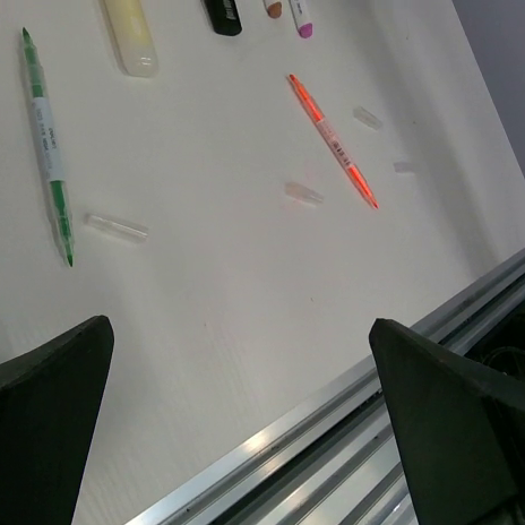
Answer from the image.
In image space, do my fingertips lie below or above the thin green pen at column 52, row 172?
below

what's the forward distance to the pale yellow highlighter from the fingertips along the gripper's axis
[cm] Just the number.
21.5

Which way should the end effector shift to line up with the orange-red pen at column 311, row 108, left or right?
right

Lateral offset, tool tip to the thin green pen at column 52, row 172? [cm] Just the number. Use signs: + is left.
10.4

